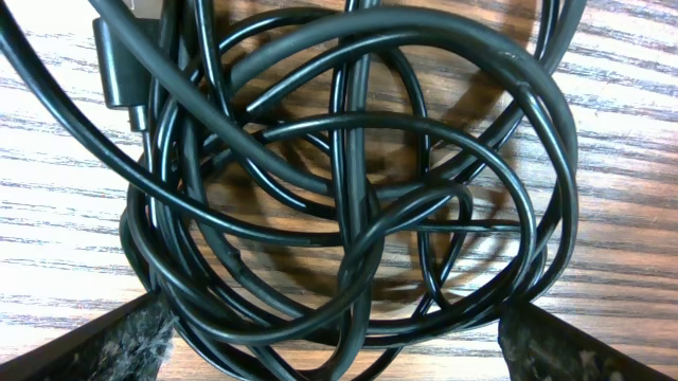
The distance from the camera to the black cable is 3.5 inches.
